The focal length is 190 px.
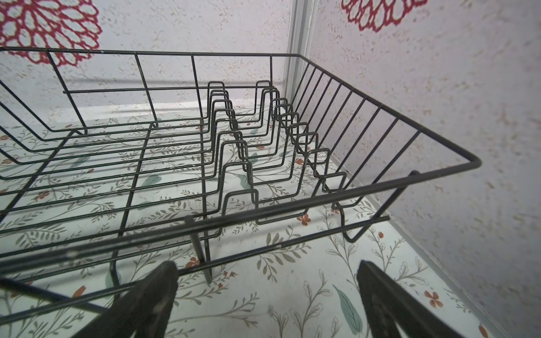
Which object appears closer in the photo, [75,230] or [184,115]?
[75,230]

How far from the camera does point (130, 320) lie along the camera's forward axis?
6.4 centimetres

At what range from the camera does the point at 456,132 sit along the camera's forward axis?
21.2 centimetres

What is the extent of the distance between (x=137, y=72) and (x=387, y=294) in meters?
0.500

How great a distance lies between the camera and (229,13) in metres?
0.387

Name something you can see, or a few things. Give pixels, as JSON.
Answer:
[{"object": "black wire dish rack", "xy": [474, 164]}]

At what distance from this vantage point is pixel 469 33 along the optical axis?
7.42 inches

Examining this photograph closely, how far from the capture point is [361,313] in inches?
6.50

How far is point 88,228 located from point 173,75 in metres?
0.325

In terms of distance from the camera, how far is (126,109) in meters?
0.415

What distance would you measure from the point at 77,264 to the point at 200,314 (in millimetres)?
126

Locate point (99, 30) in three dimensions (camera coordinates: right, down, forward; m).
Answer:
(-0.301, -0.224, 0.336)

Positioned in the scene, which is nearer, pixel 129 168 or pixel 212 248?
pixel 212 248

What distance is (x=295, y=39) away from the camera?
0.437 metres

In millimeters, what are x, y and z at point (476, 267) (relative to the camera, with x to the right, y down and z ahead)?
(239, 109, 217)

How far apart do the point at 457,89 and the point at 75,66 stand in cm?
58.9

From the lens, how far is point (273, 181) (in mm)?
275
